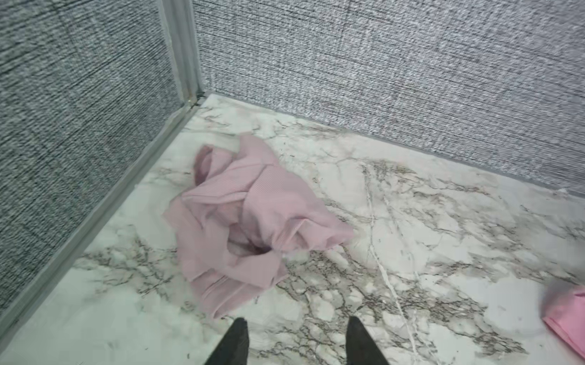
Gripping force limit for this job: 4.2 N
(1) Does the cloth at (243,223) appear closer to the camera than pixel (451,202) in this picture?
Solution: Yes
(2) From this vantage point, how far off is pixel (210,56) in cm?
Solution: 49.5cm
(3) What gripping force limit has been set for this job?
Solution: 4.2 N
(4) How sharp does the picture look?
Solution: Somewhat soft and slightly blurry
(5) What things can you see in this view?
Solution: Pink cloths, a marbled surface, grey textured panels, gripper tips
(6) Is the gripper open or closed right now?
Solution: Open
